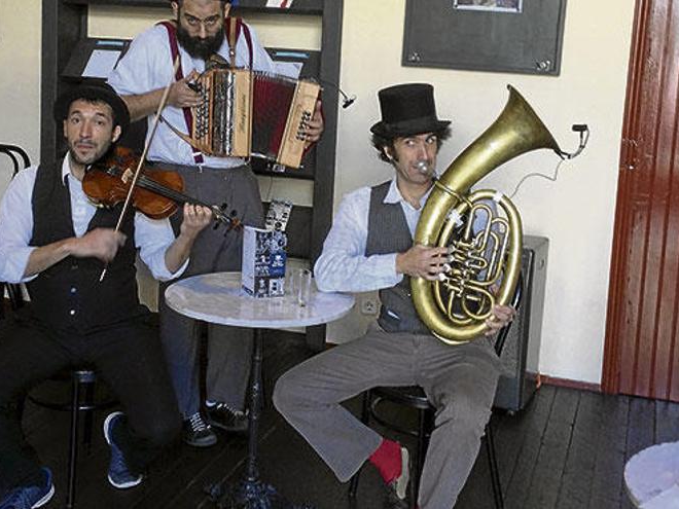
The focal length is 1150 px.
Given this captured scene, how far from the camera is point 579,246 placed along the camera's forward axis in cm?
473

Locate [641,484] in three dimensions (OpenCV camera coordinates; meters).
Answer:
(0.56, 0.42, 2.13)

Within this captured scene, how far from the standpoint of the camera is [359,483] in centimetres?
371

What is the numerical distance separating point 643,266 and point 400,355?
176cm

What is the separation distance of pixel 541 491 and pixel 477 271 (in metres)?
0.94

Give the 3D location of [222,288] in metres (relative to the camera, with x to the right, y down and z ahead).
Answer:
(-0.35, 0.10, 3.45)

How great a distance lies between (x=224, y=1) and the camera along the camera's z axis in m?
3.88

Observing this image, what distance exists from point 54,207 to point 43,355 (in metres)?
0.44

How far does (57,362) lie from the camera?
3.33 m

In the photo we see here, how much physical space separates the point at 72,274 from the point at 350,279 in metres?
0.83

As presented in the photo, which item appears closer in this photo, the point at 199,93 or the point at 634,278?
the point at 199,93

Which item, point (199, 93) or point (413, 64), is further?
point (413, 64)

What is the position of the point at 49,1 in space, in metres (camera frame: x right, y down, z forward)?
(-1.33, -1.16, 5.22)

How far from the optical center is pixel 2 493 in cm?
323

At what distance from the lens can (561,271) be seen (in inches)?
188

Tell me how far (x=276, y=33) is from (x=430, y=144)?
6.50ft

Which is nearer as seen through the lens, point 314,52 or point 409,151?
point 409,151

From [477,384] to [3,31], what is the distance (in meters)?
3.33

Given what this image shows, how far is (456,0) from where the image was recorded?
4722mm

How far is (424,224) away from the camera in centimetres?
315

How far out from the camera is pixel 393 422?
428cm
